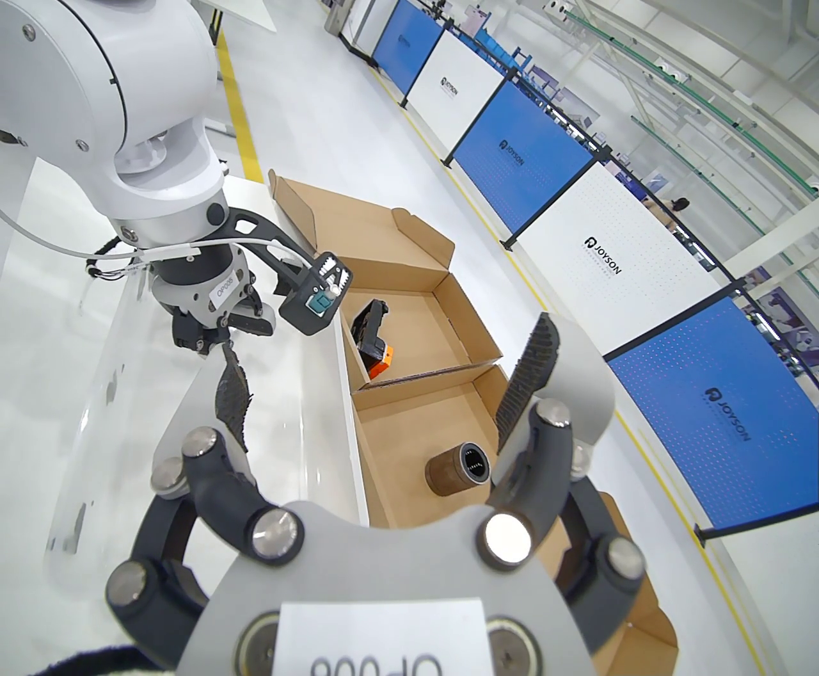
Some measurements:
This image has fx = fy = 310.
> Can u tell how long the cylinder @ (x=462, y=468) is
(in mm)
83mm end to end.
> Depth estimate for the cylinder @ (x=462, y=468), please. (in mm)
Close to 361mm.
